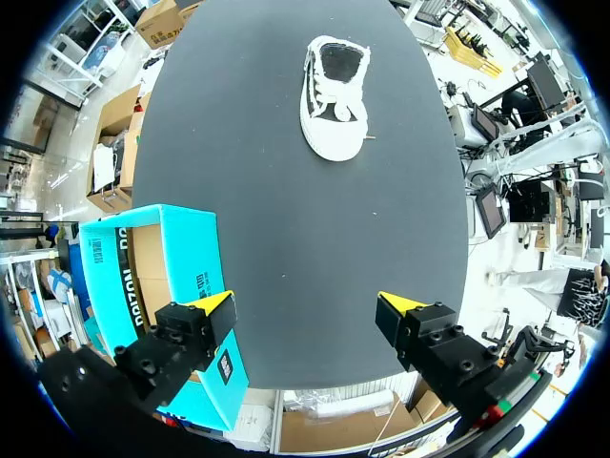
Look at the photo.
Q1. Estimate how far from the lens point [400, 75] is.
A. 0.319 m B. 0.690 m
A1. A. 0.319 m

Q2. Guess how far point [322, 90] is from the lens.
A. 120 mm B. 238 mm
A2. B. 238 mm

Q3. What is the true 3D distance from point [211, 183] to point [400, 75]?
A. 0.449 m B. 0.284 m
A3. A. 0.449 m

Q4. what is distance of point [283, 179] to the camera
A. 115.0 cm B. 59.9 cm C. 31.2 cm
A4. C. 31.2 cm

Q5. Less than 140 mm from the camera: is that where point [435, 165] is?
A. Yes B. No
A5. B. No

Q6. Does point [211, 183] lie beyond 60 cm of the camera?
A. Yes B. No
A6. B. No

